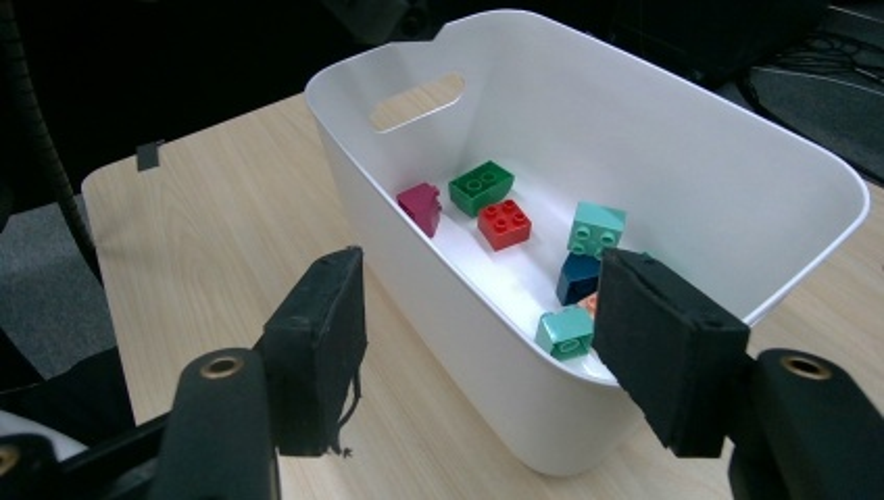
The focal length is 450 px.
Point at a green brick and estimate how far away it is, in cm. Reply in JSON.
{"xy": [480, 186], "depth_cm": 37.9}
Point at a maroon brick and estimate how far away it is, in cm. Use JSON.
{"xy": [420, 207], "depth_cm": 36.0}
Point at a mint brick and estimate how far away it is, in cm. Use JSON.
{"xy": [597, 228], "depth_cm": 29.4}
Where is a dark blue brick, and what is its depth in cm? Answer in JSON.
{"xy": [576, 278], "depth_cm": 30.6}
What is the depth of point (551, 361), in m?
0.149
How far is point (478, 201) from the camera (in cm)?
37.4
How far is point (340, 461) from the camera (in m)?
0.271
